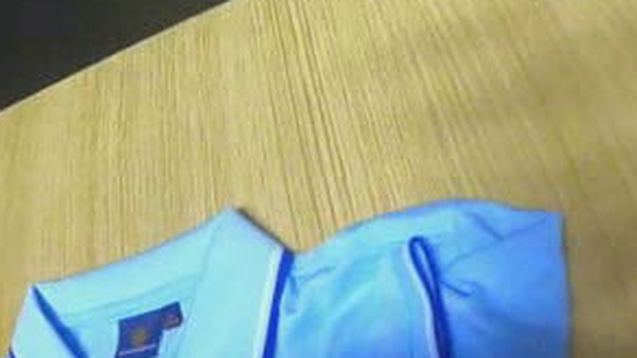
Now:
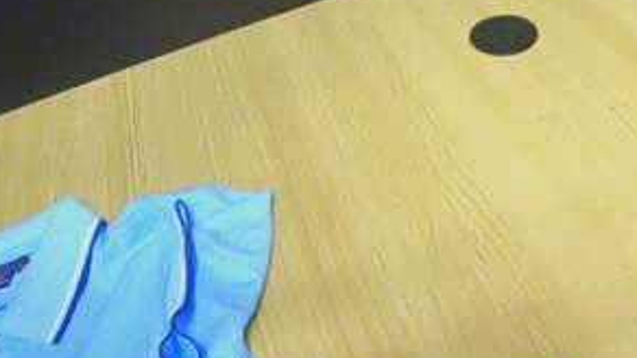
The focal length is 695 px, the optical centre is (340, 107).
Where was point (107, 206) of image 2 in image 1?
[291, 224]
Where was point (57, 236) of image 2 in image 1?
[221, 279]
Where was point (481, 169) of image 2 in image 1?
out of view
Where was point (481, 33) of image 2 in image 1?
out of view
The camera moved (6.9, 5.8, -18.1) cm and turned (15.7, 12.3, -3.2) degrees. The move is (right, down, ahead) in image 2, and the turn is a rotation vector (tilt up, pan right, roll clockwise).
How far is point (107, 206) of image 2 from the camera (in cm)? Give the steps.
In image 1: (291, 224)
Lens distortion: too large to triangulate
Depth ≈ 45.3 cm
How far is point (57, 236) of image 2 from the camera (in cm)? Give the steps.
In image 1: (221, 279)
Lens distortion: too large to triangulate
Depth ≈ 41.8 cm
